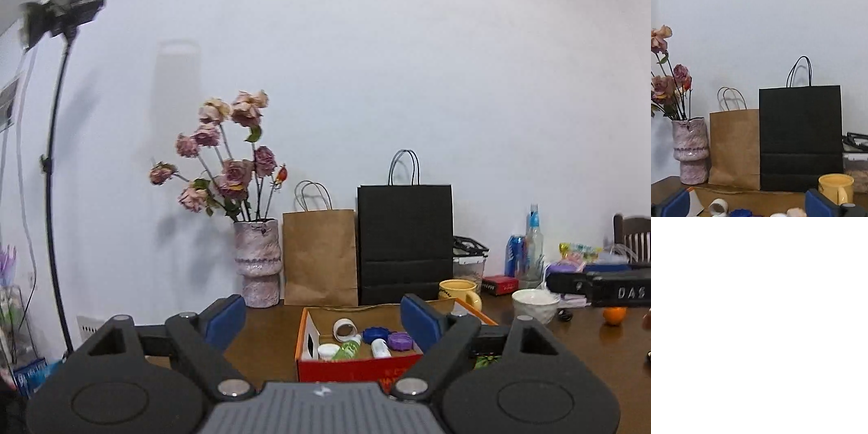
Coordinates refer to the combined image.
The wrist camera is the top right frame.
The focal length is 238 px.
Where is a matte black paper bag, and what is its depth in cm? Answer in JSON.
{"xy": [800, 138], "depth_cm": 69.2}
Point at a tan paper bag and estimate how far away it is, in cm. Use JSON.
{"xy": [735, 148], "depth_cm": 81.6}
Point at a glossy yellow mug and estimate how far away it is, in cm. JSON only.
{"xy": [836, 187], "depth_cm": 53.7}
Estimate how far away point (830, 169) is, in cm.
66.4
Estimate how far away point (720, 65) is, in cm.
87.0
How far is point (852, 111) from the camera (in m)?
0.73
